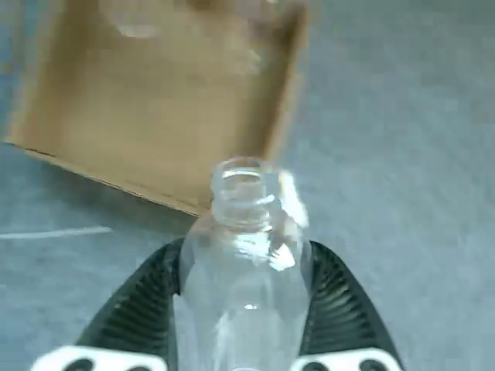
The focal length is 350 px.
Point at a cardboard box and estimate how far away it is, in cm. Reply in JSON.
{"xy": [140, 114], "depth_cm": 25.2}
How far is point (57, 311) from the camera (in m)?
0.239
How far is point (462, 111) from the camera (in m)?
0.298
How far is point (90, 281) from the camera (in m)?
0.243
